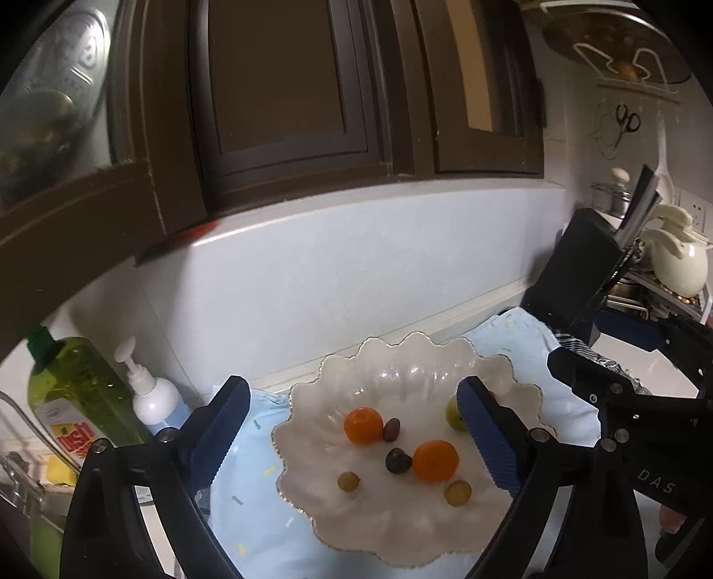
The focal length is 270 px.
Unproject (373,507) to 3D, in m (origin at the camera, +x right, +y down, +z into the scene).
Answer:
(0.020, 0.202, 0.215)

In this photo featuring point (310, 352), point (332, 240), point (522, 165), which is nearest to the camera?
point (332, 240)

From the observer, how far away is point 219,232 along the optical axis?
244 millimetres

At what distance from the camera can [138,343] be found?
240 millimetres

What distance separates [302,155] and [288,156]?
2.2cm

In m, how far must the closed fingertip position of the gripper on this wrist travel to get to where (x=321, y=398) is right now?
0.203

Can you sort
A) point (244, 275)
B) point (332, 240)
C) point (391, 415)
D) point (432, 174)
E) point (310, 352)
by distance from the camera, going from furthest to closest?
point (432, 174)
point (310, 352)
point (391, 415)
point (332, 240)
point (244, 275)

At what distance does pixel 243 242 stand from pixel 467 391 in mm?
237

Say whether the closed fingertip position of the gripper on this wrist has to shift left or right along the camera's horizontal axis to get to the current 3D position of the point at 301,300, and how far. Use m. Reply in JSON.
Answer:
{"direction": "left", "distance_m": 0.058}

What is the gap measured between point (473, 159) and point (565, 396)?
0.405 m

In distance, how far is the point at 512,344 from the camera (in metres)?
0.387

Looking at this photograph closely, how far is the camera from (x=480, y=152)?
392 millimetres

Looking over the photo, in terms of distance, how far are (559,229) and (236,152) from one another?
0.664 m

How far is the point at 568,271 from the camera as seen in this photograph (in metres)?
0.347

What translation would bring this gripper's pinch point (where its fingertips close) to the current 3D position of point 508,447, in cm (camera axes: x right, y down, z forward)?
(4.7, 0.8, -6.7)

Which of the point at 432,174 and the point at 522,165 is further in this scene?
the point at 522,165

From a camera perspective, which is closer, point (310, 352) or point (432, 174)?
point (310, 352)

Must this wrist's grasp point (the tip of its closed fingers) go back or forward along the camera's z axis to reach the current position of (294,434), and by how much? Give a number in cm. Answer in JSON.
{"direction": "forward", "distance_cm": 13.1}

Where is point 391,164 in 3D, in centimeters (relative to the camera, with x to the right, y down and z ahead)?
(6.3, -22.8, 40.7)

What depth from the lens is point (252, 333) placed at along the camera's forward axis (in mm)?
299

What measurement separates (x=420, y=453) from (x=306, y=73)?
1.736ft

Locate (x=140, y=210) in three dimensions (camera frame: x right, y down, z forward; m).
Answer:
(-0.167, -0.072, 0.157)

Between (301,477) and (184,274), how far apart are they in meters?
0.232

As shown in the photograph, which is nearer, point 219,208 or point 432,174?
point 219,208

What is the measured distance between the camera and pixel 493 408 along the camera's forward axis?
0.082 m

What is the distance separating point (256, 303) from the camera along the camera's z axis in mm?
286

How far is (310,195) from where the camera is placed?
12.33 inches
